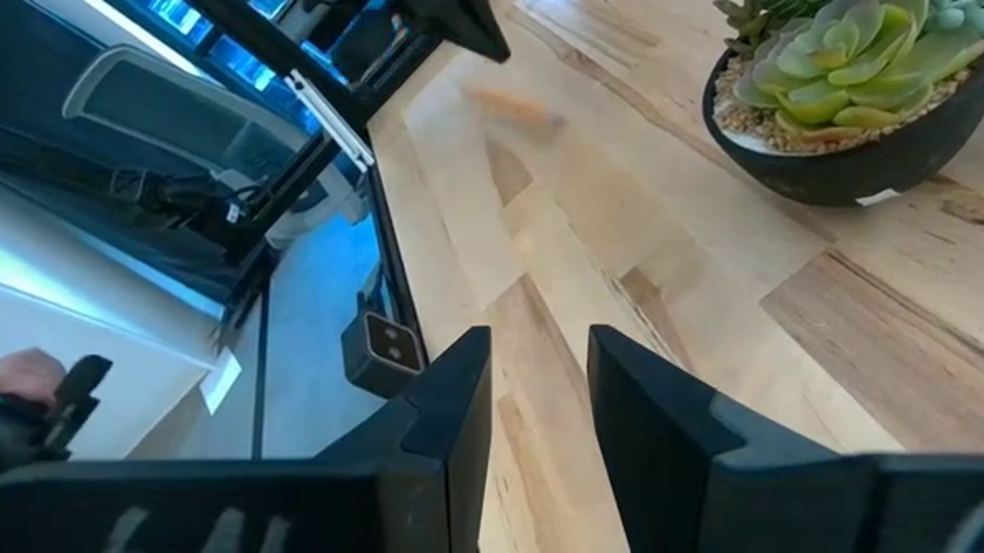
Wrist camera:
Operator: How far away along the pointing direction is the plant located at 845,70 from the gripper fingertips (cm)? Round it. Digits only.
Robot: 9
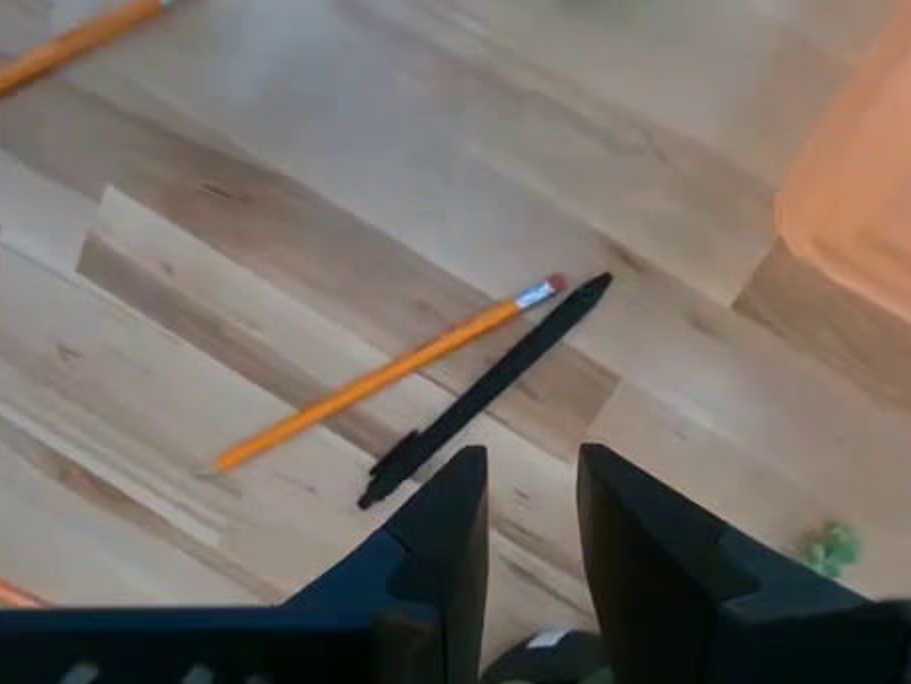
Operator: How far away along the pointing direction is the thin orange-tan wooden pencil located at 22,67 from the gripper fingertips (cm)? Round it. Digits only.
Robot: 20
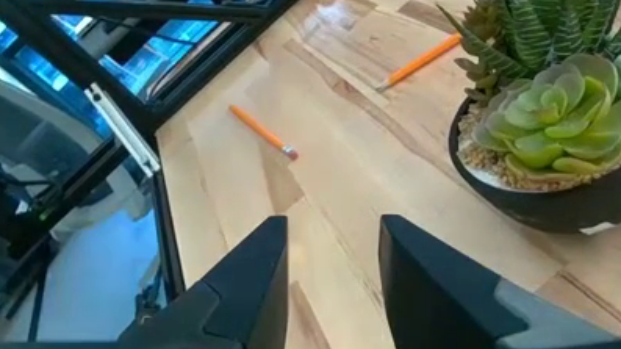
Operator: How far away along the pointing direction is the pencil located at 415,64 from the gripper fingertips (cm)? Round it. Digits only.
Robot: 34
